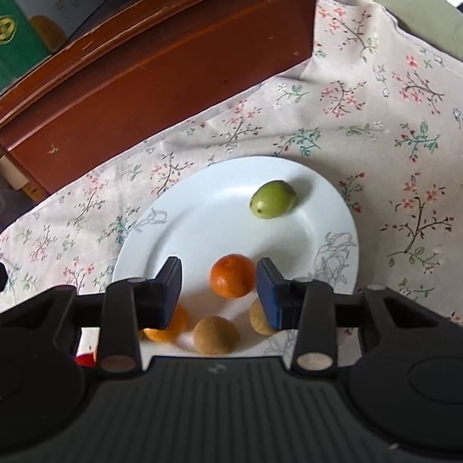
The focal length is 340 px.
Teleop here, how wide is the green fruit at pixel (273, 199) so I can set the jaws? 0.035 metres
